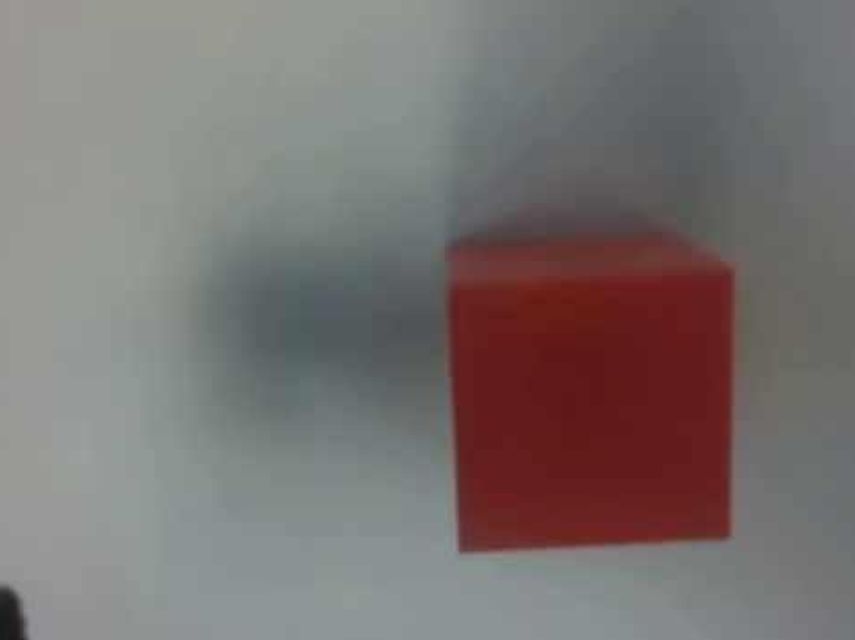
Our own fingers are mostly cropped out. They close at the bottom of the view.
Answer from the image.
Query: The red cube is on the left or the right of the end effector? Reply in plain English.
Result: For the red cube, it's right.
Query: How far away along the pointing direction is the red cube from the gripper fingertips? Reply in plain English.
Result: It's 0.048 m.
